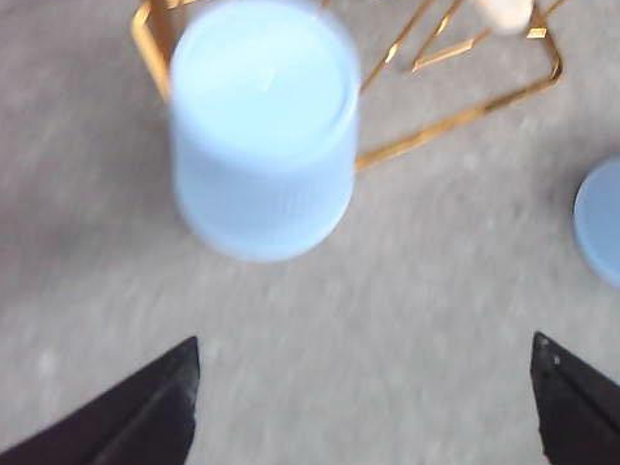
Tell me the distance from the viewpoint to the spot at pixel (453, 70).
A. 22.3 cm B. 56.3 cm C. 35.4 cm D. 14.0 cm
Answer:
C
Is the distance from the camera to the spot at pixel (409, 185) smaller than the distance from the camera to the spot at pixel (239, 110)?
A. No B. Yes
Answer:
A
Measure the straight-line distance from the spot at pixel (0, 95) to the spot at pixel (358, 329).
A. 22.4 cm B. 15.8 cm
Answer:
A
